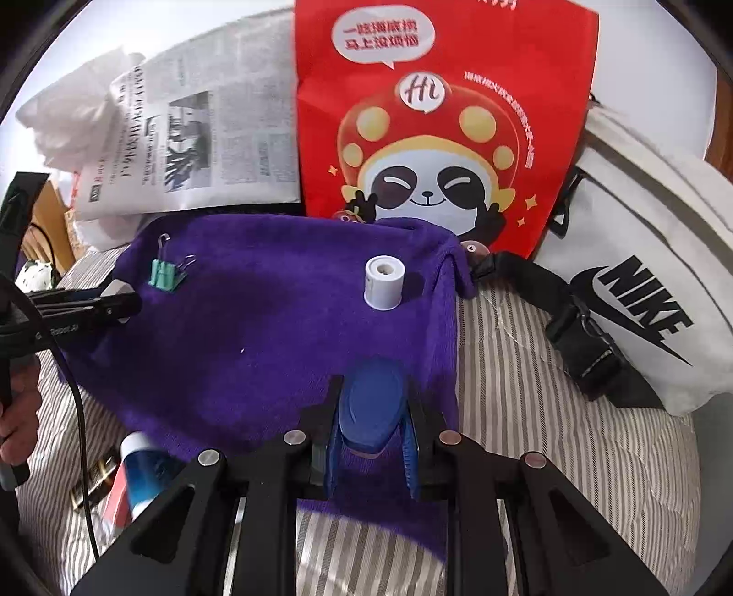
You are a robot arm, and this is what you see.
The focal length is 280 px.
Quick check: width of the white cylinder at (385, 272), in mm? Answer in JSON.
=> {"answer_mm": 27}
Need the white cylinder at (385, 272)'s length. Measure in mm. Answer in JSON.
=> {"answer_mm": 42}
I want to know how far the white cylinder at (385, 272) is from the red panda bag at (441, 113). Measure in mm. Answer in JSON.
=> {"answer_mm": 131}
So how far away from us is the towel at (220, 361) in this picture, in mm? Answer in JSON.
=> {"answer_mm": 181}
